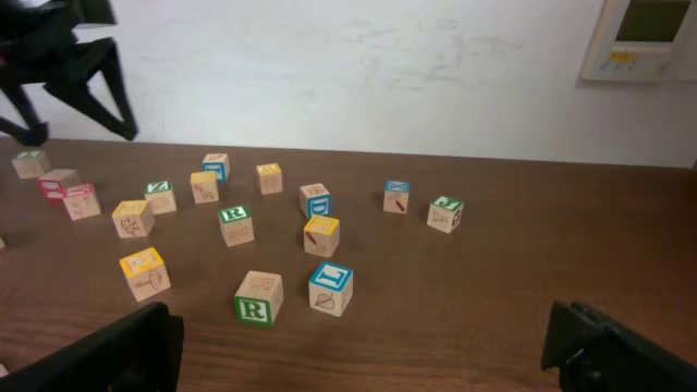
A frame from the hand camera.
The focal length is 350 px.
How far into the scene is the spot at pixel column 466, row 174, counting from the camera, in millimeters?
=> 561
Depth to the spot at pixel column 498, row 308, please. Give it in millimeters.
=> 322
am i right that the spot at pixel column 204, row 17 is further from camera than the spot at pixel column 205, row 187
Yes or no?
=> Yes
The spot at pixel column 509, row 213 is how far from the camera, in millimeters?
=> 463
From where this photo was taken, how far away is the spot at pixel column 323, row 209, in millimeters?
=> 435
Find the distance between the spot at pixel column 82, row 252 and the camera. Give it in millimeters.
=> 374
